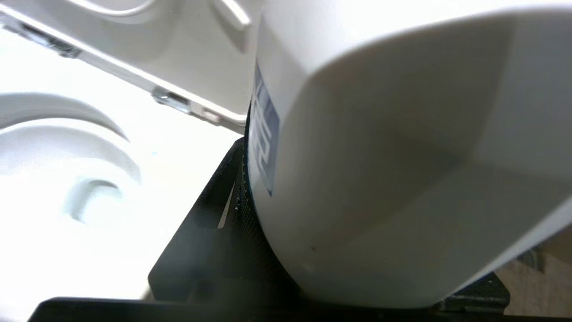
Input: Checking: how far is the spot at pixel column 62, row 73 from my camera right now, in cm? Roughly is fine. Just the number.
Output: 39
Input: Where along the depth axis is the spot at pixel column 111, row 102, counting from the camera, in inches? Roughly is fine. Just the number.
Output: 16
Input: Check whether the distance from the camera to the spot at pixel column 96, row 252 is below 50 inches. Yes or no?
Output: Yes.
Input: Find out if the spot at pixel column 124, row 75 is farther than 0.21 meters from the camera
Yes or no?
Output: Yes.
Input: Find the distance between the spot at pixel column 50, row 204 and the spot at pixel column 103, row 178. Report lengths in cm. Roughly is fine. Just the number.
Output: 8
